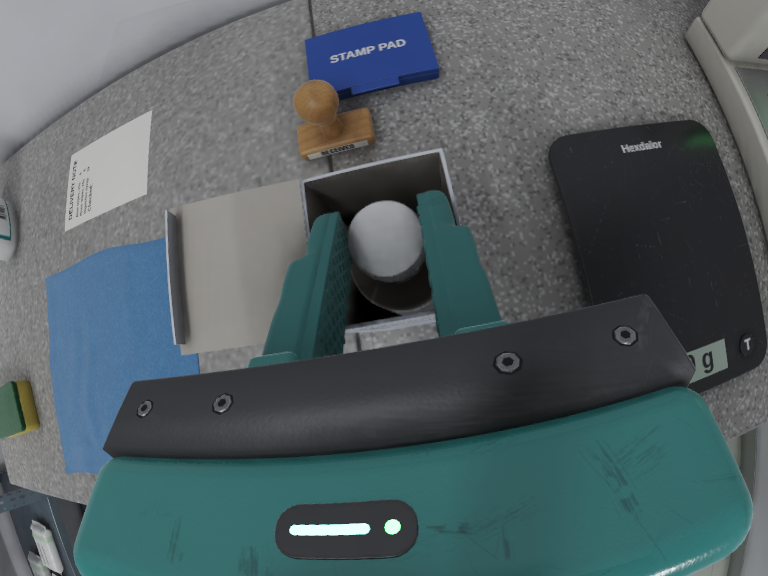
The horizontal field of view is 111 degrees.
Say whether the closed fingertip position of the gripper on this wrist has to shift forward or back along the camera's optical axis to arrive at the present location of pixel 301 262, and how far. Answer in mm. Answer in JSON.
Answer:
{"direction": "back", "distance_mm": 29}

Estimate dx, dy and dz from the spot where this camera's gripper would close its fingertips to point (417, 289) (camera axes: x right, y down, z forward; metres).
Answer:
(0.015, 0.025, 0.027)

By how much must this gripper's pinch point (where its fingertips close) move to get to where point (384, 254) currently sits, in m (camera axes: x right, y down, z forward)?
(0.000, 0.012, -0.005)

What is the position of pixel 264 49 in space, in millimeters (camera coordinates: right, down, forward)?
(-121, -242, 338)

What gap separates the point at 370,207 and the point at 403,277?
1.19 inches

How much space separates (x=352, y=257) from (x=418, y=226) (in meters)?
0.03

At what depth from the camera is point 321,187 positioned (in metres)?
0.16

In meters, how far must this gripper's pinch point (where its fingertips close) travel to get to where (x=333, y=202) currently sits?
0.04

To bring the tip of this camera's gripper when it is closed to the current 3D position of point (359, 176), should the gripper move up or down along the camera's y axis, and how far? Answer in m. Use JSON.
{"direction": "up", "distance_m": 0.021}

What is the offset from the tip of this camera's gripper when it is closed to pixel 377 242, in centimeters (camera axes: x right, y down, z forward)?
(-0.2, 0.8, -0.4)

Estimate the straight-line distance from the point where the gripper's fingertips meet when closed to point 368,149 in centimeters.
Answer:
18.0

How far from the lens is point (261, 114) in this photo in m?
0.33

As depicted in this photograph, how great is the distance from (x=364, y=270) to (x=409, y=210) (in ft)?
0.09

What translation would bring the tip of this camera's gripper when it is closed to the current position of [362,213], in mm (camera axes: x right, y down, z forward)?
(-8, -4, -2)

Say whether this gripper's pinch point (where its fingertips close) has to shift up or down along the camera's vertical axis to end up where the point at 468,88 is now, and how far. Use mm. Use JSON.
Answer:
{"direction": "up", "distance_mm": 144}

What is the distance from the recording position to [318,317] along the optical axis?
0.10 metres

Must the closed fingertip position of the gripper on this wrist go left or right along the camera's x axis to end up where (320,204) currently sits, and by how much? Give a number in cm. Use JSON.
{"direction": "left", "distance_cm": 2.8}

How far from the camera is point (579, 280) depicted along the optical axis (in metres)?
0.27

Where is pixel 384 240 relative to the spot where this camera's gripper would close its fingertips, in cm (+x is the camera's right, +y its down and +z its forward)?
(0.0, 0.7, -0.4)

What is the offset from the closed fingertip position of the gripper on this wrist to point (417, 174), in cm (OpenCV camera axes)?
(1.5, -2.4, 1.3)
